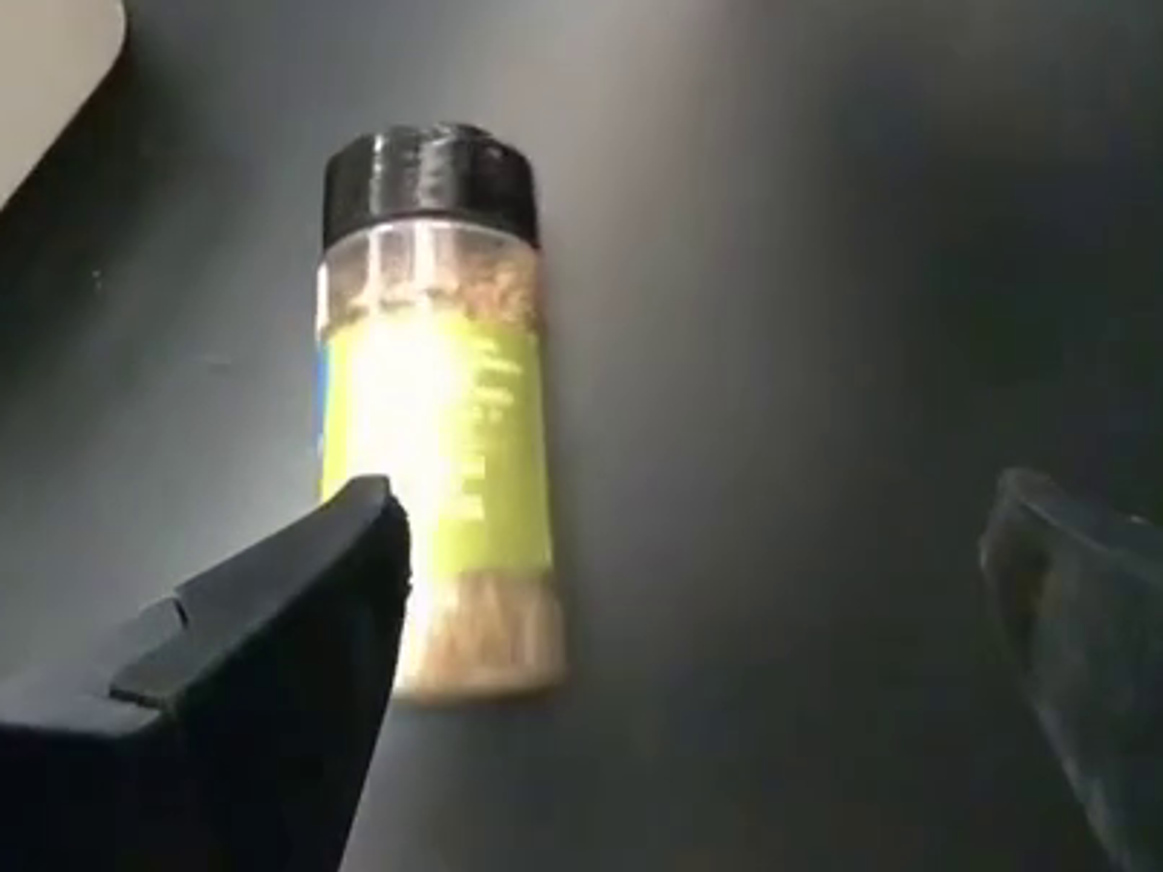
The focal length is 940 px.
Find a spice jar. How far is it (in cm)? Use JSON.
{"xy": [431, 368], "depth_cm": 17.7}
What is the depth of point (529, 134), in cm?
24.2
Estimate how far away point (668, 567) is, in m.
0.210
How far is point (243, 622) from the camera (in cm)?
6.9
